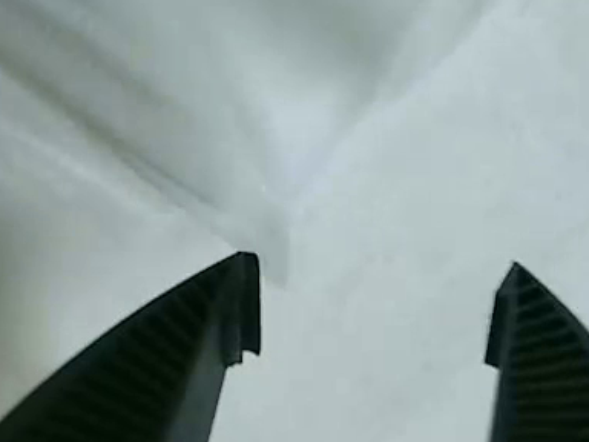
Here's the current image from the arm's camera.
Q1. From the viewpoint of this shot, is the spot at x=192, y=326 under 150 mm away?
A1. Yes

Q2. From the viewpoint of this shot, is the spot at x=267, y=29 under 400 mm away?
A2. Yes

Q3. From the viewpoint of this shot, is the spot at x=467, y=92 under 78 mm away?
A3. No

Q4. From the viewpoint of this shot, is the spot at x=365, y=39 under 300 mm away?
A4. Yes

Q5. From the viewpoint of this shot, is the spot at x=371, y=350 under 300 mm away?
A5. Yes

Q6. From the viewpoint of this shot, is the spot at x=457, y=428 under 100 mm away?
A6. No

